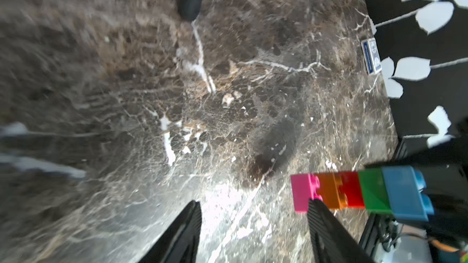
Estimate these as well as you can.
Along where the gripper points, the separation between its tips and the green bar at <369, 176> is 5.1 centimetres.
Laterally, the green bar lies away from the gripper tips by 10.2 centimetres to the right.
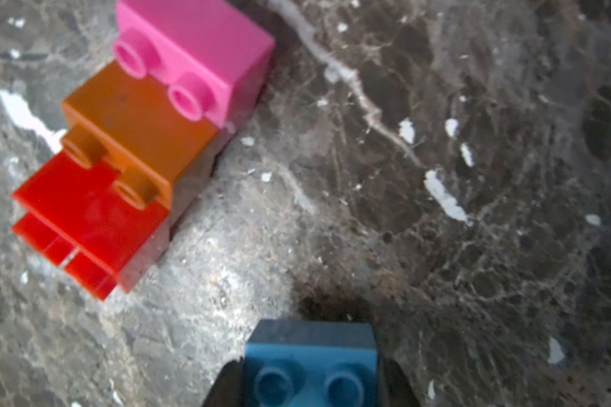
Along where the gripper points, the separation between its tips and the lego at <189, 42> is 2.5 centimetres.
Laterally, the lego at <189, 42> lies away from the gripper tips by 2.6 centimetres to the left.
